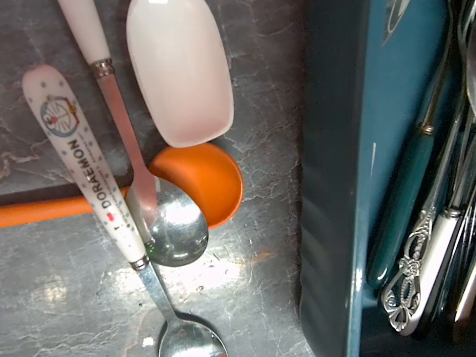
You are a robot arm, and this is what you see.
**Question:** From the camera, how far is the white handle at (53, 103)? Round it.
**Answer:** Maybe 12 centimetres.

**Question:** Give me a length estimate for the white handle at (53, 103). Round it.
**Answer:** Roughly 8 centimetres at its longest.

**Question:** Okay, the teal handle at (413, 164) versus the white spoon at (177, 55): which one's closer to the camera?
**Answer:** The white spoon, it seems.

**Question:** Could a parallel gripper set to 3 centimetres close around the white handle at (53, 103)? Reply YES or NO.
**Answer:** YES

